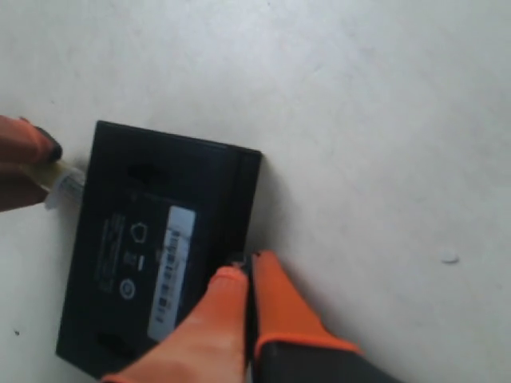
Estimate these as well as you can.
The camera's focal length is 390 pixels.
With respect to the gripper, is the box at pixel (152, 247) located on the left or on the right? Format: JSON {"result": "left"}
